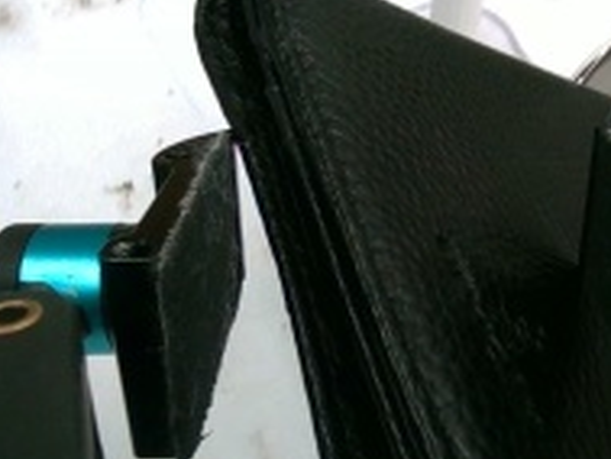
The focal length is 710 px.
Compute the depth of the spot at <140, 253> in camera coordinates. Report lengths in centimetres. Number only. 7.9
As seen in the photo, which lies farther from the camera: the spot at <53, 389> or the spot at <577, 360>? spot at <577, 360>
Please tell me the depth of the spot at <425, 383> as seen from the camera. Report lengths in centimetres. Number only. 8.7
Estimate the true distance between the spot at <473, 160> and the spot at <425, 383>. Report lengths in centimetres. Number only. 4.0
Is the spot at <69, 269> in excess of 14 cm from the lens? No.
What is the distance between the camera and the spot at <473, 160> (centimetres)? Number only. 11.0
